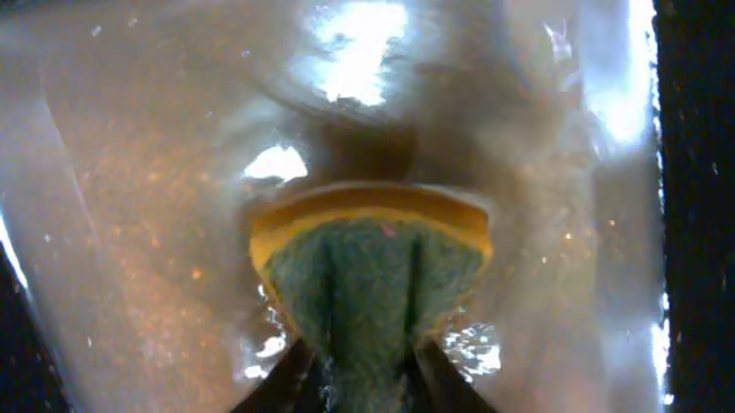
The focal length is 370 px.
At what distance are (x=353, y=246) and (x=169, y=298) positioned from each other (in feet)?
0.197

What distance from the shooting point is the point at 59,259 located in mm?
99

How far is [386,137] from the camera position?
0.092m

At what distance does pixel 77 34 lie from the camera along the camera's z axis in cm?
8.8

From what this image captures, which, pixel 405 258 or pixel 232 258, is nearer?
pixel 405 258

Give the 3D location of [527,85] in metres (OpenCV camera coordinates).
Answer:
(0.041, -0.030, 0.093)

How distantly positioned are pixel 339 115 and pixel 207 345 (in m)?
0.074

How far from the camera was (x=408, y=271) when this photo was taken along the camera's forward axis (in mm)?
78

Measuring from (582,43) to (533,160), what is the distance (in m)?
0.030

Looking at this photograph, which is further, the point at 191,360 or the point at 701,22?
the point at 191,360

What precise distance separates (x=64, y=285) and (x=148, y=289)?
23 millimetres

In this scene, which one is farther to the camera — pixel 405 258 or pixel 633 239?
pixel 633 239

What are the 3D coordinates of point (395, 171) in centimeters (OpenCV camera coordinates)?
(0.8, -0.8, 9.2)

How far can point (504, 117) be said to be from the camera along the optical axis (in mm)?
94

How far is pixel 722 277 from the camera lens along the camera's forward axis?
0.085 meters

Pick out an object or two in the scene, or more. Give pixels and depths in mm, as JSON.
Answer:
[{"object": "sponge", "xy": [368, 286], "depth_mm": 77}]

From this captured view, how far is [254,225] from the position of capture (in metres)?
0.095

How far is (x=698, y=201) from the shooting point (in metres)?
0.085
